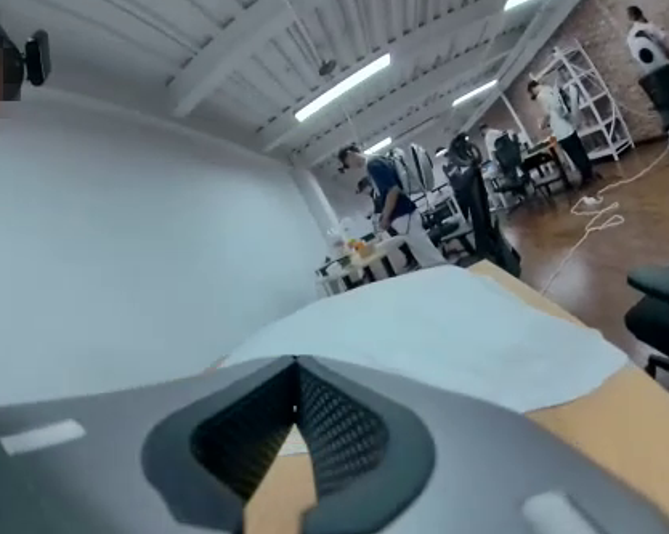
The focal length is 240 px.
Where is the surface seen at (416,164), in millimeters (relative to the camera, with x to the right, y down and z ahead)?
(698, -832, 1872)

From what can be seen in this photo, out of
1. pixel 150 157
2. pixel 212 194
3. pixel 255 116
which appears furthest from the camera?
pixel 255 116

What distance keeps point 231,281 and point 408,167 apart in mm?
1744

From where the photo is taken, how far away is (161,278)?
1253 mm

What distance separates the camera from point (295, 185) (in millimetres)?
4373

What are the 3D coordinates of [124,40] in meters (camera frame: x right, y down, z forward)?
(-1.446, -1.594, 0.859)

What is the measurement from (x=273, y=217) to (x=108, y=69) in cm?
236.6

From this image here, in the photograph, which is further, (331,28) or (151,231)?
(331,28)

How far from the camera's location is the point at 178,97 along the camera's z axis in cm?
149.7

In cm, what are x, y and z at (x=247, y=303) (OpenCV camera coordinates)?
(-71.4, 32.0, 192.7)

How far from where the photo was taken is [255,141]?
3103mm

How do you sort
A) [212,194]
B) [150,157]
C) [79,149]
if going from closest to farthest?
[79,149]
[150,157]
[212,194]

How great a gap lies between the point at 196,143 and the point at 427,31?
3380 mm

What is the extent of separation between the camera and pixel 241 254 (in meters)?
2.095

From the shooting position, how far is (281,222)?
314.9cm

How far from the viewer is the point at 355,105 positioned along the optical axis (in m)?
3.828

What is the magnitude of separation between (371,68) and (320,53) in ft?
2.333

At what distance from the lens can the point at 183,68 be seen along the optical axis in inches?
56.26

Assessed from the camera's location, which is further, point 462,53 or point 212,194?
point 462,53

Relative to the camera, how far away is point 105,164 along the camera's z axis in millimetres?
1034

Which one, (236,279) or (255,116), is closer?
(236,279)

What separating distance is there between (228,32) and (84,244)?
1.895 metres

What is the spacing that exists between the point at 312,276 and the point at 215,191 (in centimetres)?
173.9
